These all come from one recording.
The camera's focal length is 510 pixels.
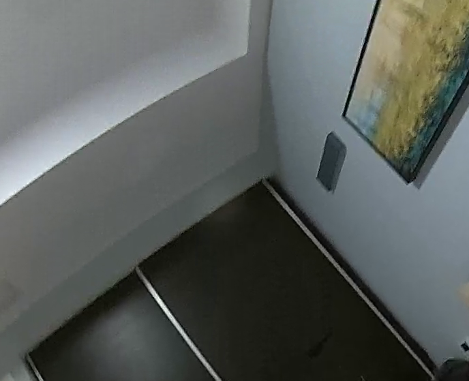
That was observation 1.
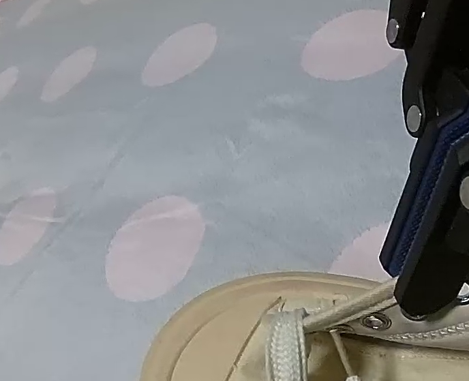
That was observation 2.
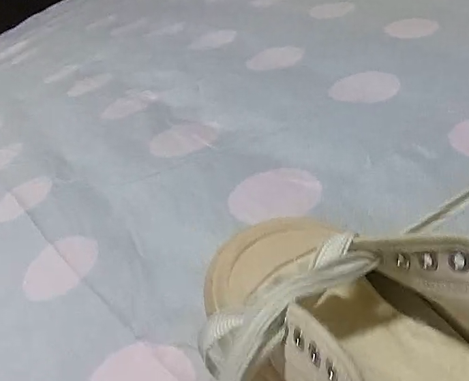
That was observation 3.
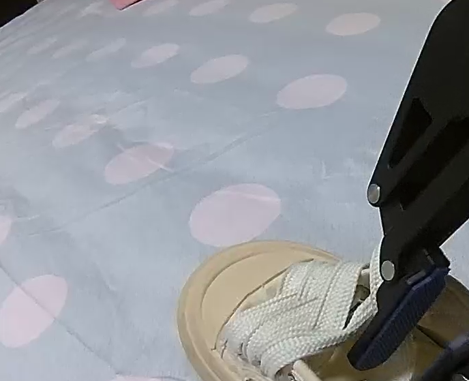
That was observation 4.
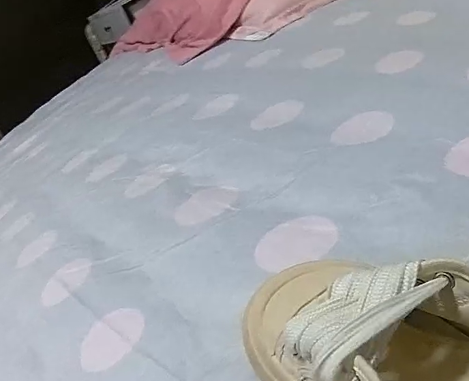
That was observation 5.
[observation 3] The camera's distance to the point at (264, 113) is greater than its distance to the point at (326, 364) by 0.33 m.
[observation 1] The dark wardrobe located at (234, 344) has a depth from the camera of 2.61 m.
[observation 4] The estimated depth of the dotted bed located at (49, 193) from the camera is 0.52 m.
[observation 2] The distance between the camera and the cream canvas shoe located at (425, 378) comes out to 0.16 m.
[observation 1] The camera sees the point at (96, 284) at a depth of 2.81 m.
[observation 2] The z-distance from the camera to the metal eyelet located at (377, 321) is 0.16 m.
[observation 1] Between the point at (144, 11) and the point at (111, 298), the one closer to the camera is the point at (144, 11).
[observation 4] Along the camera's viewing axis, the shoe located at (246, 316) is 0.23 m out.
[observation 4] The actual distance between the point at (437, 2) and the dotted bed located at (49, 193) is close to 0.55 m.
